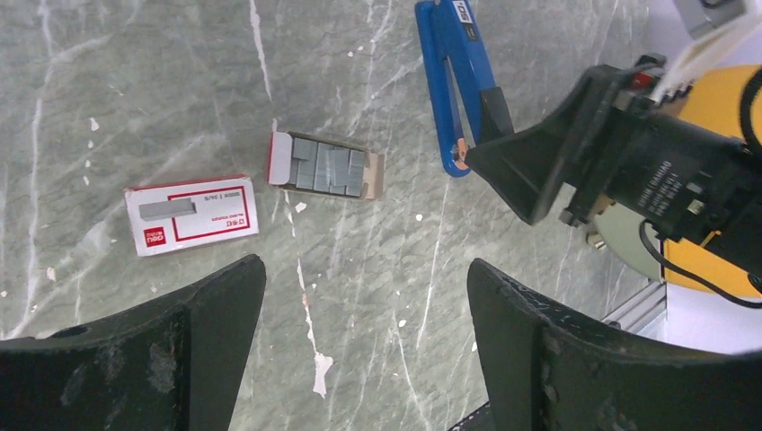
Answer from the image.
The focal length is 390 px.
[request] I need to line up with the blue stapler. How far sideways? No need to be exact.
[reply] Right 7 cm
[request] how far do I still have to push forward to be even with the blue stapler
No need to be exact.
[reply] 22 cm
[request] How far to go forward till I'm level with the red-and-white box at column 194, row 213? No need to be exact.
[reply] 6 cm
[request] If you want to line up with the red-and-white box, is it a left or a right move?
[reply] Left
